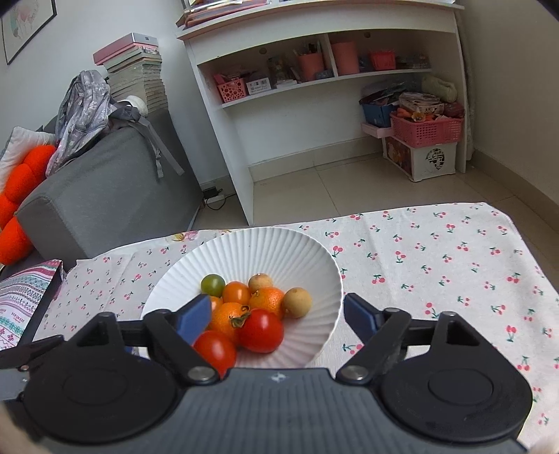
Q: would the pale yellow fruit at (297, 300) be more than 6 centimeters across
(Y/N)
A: N
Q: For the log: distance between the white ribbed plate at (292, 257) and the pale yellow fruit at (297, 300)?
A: 7.2 centimeters
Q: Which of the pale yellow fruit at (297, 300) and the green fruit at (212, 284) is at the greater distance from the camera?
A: The green fruit
